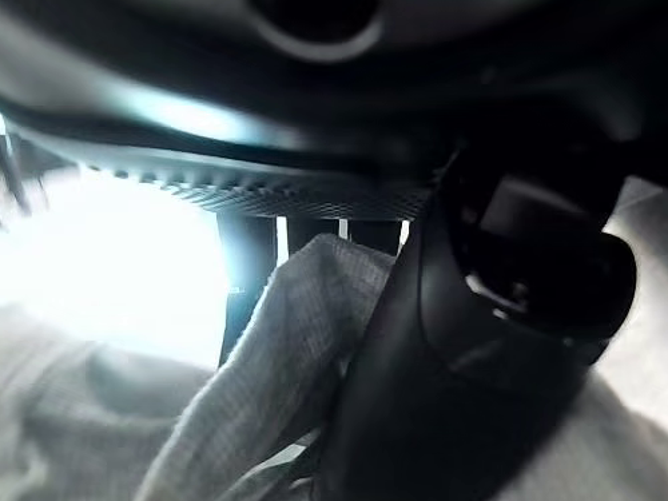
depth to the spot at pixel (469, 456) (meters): 0.06
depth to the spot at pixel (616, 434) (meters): 0.06
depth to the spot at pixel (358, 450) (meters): 0.07
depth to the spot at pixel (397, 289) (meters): 0.06
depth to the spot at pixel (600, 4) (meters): 0.04
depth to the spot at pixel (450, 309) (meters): 0.05
